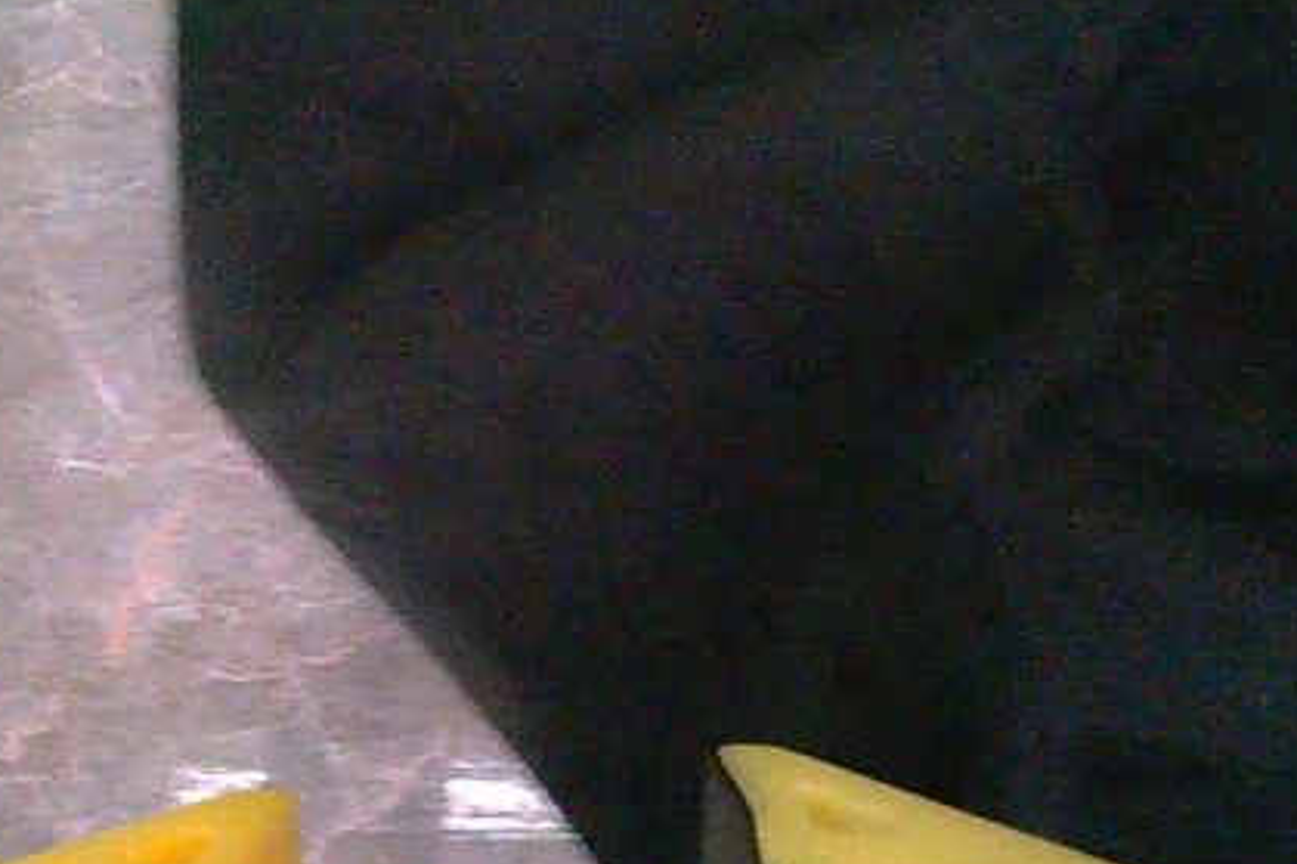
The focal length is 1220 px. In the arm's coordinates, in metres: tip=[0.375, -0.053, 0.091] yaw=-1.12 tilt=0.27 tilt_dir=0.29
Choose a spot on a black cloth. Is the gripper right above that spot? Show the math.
Black cloth: at (840, 109)
Where the gripper would land: (479, 518)
Offset right in the image ≈ 0.047 m
Offset up in the image ≈ 0.053 m
Image right, in the arm's axes = (cos(yaw), sin(yaw)) = (cos(-1.12), sin(-1.12)) = (0.436, -0.900)
Image up, in the arm's axes = (-sin(yaw), cos(yaw)) = (0.900, 0.436)
Move = offset right * image right + offset up * image up = 0.047 * (0.436, -0.900) + 0.053 * (0.900, 0.436) = (0.068, -0.019) m
Goal = tip + move = (0.375, -0.053) + (0.068, -0.019) = (0.443, -0.072) m
Length of the move = sqrt(0.068^2 + (-0.019)^2) = 0.071 m
Lined up (within 0.02 m)? 0.071 >= 0.02, so no
